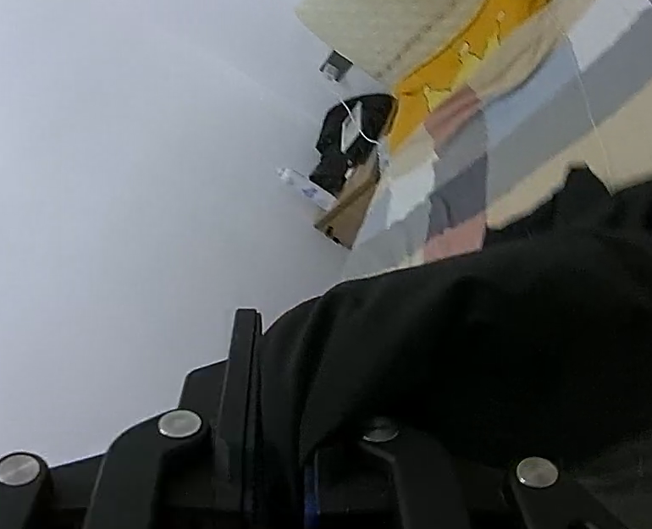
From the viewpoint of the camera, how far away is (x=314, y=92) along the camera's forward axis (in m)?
1.957

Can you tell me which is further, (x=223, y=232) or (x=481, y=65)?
(x=223, y=232)

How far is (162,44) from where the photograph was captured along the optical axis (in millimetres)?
1856

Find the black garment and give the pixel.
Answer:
[533,327]

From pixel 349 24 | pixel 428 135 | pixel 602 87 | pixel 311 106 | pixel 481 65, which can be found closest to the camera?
pixel 602 87

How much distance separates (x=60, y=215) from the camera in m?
1.503

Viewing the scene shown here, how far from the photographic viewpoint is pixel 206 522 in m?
0.070

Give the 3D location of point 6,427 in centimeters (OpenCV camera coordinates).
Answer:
(-89.4, 50.4, 124.8)

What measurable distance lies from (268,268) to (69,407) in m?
0.820

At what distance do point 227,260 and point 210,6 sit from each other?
945mm

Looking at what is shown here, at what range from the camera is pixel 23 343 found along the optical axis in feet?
4.402

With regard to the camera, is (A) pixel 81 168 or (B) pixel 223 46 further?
(B) pixel 223 46

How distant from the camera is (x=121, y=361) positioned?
1476mm

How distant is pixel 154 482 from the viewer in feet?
0.217

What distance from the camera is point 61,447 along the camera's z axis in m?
1.313

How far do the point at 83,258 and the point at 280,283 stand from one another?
26.54 inches

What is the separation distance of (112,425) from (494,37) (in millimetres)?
1456

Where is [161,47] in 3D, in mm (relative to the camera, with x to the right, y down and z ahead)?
(-643, -845, 1851)
